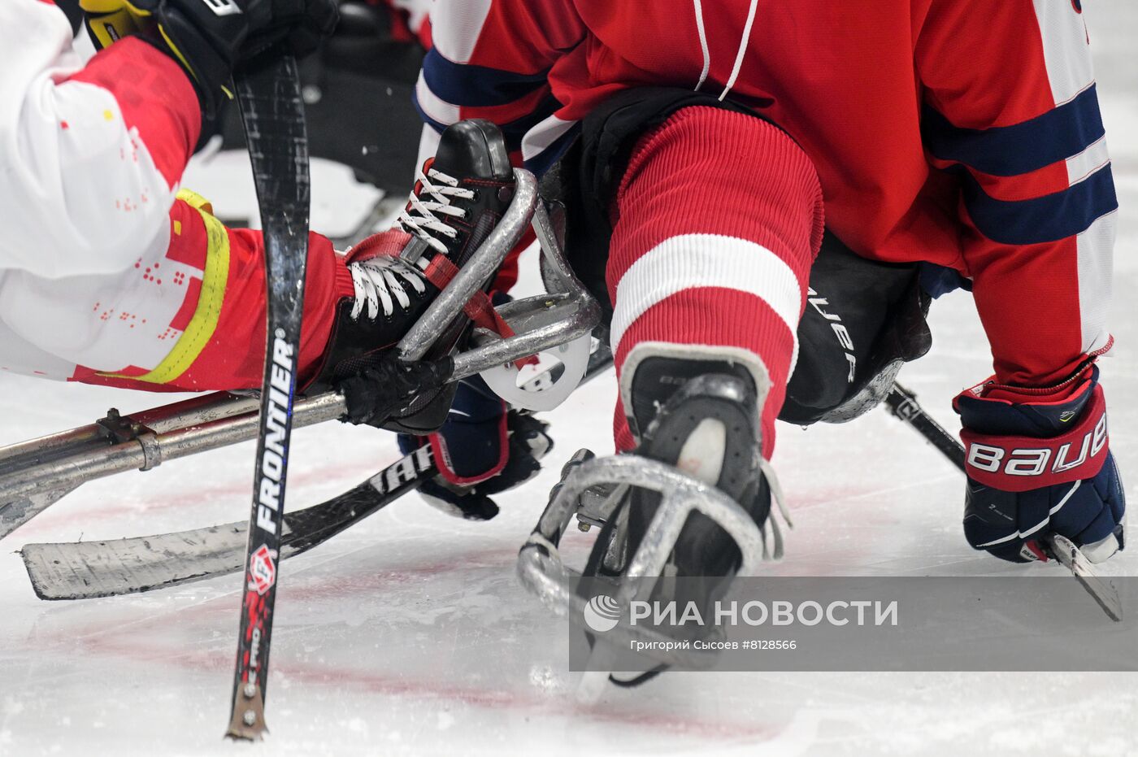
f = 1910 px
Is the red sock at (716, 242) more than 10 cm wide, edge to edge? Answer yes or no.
yes
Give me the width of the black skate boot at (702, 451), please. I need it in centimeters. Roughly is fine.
12
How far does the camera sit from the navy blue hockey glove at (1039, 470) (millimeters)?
2191
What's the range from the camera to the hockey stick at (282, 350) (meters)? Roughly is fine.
1.89
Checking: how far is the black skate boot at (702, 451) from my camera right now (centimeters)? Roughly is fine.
168
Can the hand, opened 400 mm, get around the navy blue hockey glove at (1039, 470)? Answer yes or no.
yes
